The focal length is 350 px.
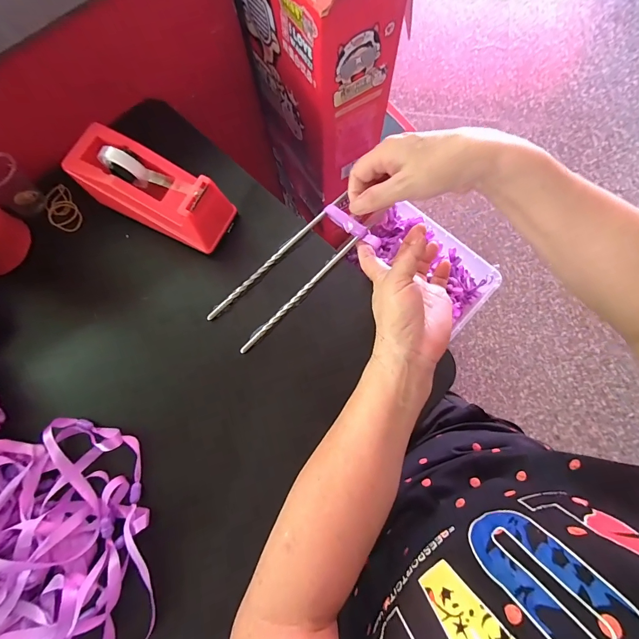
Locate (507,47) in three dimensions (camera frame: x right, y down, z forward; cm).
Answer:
(82.0, -118.7, 152.2)

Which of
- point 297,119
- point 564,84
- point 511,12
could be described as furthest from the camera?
point 511,12

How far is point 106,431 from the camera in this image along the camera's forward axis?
331mm

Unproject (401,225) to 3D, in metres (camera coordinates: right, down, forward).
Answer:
(0.187, -0.216, 0.798)

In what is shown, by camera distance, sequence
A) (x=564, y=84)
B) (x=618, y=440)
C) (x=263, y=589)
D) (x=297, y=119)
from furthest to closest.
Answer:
(x=564, y=84) > (x=618, y=440) > (x=297, y=119) > (x=263, y=589)

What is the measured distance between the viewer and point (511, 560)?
22.1 cm

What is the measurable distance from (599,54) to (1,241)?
7.083ft

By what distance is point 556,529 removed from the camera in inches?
8.47

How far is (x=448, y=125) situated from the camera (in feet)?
4.512

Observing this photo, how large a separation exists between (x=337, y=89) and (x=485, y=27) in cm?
172.8

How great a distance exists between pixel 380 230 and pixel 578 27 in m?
1.654

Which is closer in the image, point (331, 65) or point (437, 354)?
point (437, 354)

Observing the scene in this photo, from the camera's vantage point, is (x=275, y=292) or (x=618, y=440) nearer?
(x=275, y=292)

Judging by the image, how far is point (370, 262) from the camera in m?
0.360

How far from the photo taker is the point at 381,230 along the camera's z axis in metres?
0.811

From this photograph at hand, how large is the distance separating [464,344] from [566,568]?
972 mm

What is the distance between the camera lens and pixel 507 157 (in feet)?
0.860

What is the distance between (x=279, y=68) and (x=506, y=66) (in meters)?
1.531

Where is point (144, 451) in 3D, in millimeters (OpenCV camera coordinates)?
(-167, 126, 333)

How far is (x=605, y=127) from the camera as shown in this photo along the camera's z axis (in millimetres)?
1362

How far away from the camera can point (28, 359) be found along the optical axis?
0.387 meters

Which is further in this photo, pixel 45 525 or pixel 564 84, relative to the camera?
pixel 564 84

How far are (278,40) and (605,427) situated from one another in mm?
1284
